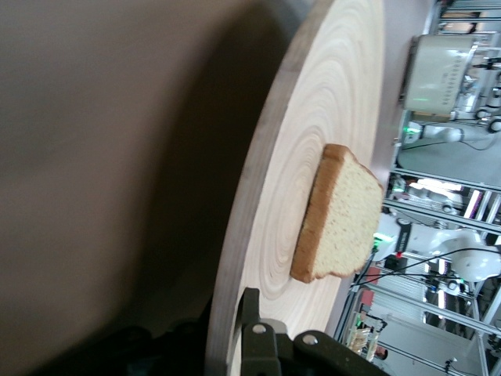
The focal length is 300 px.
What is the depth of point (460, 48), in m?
0.950
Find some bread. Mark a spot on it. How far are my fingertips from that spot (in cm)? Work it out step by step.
Where the fingertips would meet: at (233, 306), depth ≈ 16.4 cm
Bread: at (343, 211), depth ≈ 22.2 cm
Forward = object depth - fingertip depth = 22.2 - 16.4 = 5.8 cm
Right of the fingertips ≈ 7.6 cm
Down from the fingertips ≈ -4.7 cm
Distance = √(forward² + right² + down²) = √(5.8² + 7.6² + (-4.7)²) = 10.7 cm
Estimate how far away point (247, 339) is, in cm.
10.8
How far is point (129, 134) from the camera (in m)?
0.102
